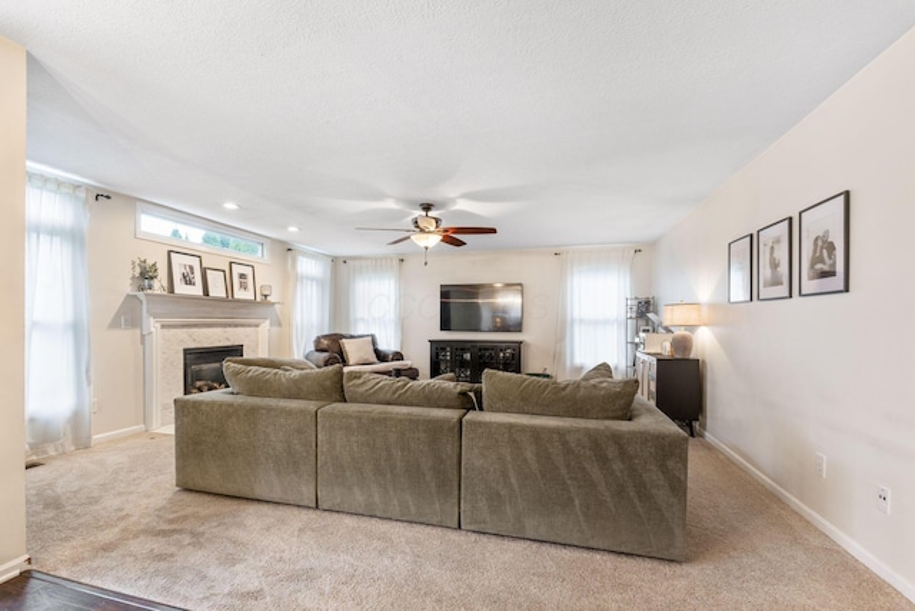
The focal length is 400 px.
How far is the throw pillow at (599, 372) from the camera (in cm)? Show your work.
Edge pixels: (580, 378), (613, 376)
Real size ≈ 21.8 cm
Size in pixels = √((613 - 580)² + (378 - 376)²) = 33 px
Depth = focal length × real size / size in pixels = 400 × 21.8 / 33 = 264.2 cm
